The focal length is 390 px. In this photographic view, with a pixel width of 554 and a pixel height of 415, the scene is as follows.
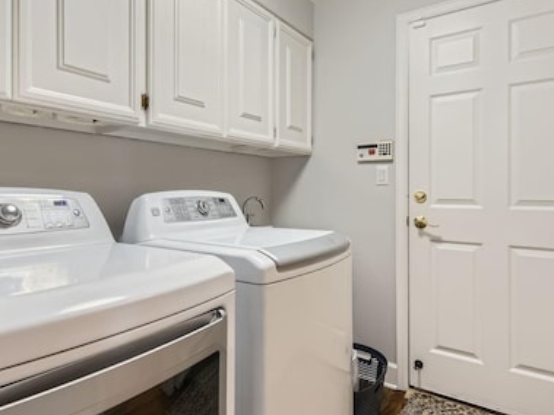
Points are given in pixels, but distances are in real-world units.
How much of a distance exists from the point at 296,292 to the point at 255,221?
4.52ft

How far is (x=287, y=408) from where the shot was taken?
3.87 ft

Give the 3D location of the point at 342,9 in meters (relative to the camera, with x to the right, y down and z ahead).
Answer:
(0.41, -1.27, 2.48)

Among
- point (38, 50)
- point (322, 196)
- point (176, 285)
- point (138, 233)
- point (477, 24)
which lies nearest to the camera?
point (176, 285)

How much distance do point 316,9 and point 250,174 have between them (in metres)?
1.20

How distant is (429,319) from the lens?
229 centimetres

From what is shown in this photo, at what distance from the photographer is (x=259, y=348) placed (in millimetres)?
1076

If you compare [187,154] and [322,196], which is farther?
[322,196]

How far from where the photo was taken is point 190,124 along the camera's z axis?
5.12 ft

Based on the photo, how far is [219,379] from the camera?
3.05 feet

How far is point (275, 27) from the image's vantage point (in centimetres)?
213

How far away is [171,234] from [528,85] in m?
1.86

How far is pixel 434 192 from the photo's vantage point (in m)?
2.24

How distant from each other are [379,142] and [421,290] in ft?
2.90

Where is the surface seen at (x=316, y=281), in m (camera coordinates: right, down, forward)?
(0.12, 0.24, 1.29)

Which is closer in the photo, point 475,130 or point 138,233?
point 138,233

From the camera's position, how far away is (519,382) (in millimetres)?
2087

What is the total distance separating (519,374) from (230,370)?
1788mm

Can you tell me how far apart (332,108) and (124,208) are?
1.48 m

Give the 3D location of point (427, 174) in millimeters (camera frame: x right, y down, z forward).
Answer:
(830, -191, 2252)

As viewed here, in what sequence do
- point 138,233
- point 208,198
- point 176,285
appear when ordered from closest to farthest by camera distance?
point 176,285 < point 138,233 < point 208,198

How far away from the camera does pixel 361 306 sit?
8.15 feet

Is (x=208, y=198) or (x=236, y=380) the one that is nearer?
(x=236, y=380)
